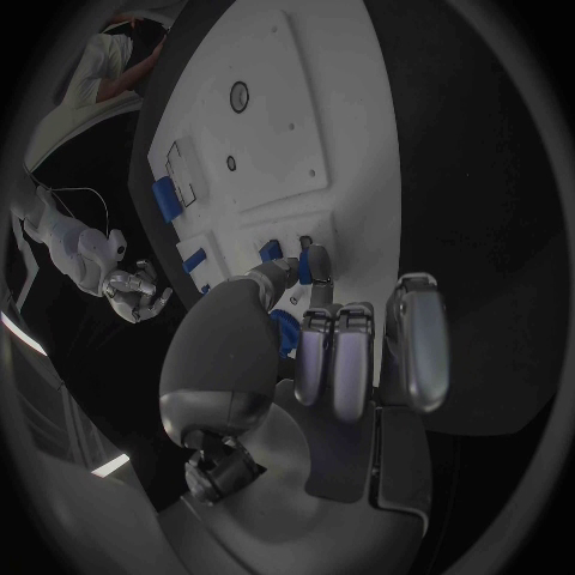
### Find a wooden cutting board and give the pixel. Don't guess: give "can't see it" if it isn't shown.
can't see it

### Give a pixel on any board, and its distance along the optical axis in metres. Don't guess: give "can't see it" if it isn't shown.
(x=282, y=133), 0.103 metres

